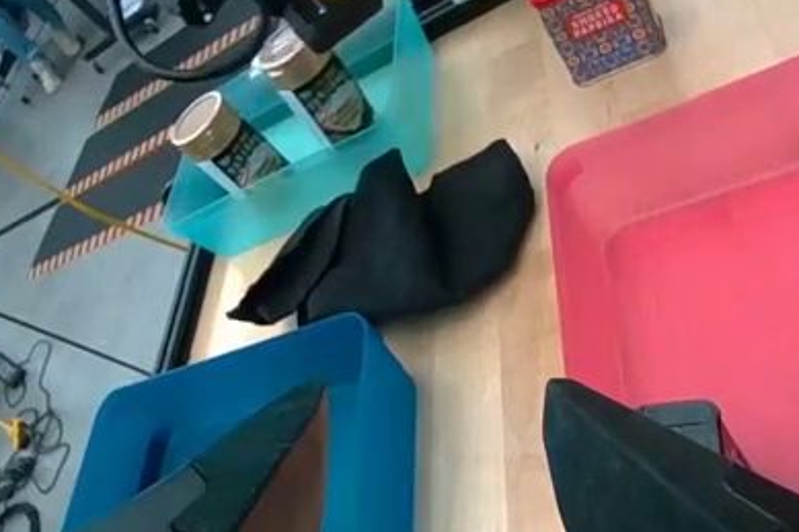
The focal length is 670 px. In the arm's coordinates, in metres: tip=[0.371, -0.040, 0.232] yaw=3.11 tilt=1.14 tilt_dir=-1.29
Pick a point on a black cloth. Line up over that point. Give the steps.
Black cloth: at (399, 235)
Going straight down, the gripper lands: below the image
Offset right in the image ≈ -0.110 m
Offset up in the image ≈ 0.255 m
Image right, in the arm's axes = (cos(yaw), sin(yaw)) = (cos(3.11), sin(3.11)) = (-1.000, 0.032)
Image up, in the arm's axes = (-sin(yaw), cos(yaw)) = (-0.032, -1.000)
Move = offset right × image right + offset up × image up = -0.110 × (-1.000, 0.032) + 0.255 × (-0.032, -1.000) = (0.102, -0.259) m
Goal = tip + move = (0.371, -0.040) + (0.102, -0.259) = (0.473, -0.299) m
Distance to move = √(0.102² + (-0.259)²) = 0.278 m
Lined up before the move (within 0.02 m)? 0.278 ≥ 0.02, so no
